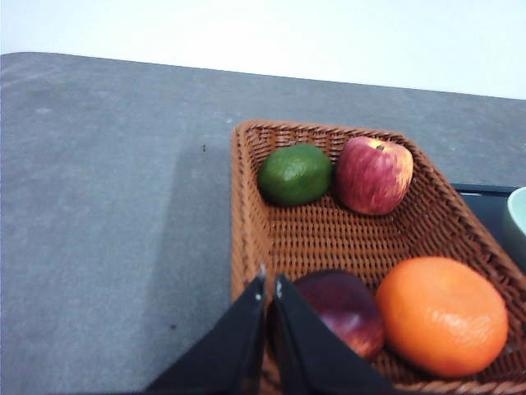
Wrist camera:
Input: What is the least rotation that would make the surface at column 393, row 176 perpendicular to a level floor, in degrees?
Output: About 25 degrees.
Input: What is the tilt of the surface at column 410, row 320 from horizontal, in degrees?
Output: About 55 degrees.
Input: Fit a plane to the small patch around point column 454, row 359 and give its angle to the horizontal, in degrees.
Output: About 70 degrees.
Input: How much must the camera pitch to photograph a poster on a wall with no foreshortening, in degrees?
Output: About 36 degrees.
